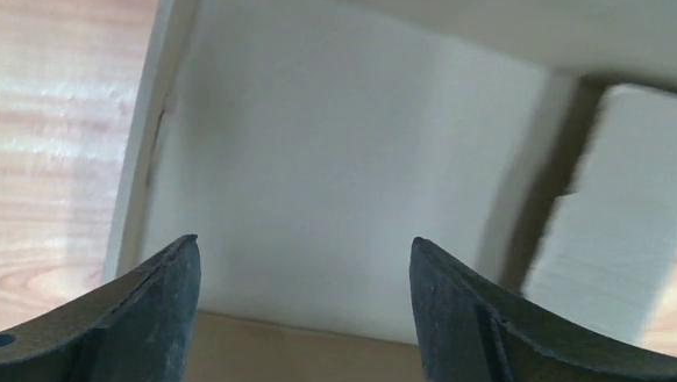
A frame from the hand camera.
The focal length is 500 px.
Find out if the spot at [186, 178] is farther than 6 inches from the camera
yes
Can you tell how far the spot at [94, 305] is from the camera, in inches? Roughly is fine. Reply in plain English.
Seen from the camera, the spot at [94, 305] lies at a depth of 3 inches.
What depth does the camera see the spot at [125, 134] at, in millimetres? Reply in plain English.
The spot at [125, 134] appears at a camera distance of 240 millimetres.
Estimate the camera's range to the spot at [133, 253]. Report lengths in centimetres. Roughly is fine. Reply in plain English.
Relative to the camera, the spot at [133, 253] sits at a depth of 25 centimetres.
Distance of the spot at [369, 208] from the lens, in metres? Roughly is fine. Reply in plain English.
From where the picture was taken, the spot at [369, 208] is about 0.28 metres away.
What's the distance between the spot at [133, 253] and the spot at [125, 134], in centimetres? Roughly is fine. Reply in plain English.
Measured point to point, the spot at [133, 253] and the spot at [125, 134] are 6 centimetres apart.
